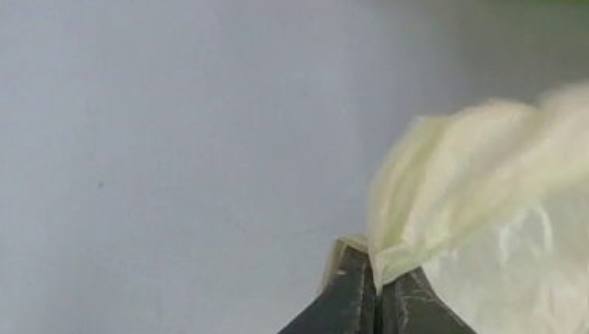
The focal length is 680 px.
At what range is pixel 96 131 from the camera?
0.53 m

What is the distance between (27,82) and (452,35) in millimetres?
332

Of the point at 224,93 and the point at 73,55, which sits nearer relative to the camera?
the point at 224,93

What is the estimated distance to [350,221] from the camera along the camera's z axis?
18.14 inches

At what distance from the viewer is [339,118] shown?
1.622 ft

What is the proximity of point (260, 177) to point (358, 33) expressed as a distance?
0.14 metres

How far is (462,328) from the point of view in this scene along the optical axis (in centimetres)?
9.3

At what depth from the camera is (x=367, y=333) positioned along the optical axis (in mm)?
94

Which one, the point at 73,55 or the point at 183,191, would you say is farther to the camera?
the point at 73,55

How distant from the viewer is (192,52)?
1.781ft

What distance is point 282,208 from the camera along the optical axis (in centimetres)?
47.4

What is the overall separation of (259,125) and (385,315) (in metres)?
0.41

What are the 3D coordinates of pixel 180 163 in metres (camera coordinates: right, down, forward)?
(-0.080, -0.003, 0.505)

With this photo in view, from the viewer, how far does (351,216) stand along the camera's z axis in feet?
1.51

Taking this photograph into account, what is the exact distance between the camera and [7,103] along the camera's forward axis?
0.56 m

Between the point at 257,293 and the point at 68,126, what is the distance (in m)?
0.20

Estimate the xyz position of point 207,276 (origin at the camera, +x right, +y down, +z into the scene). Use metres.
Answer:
(-0.056, 0.073, 0.464)

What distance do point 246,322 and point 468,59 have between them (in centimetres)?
24.6

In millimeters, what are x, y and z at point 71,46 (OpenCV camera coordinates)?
(-174, -96, 568)

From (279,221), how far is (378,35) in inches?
6.45

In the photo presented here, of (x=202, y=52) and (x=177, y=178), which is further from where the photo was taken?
(x=202, y=52)
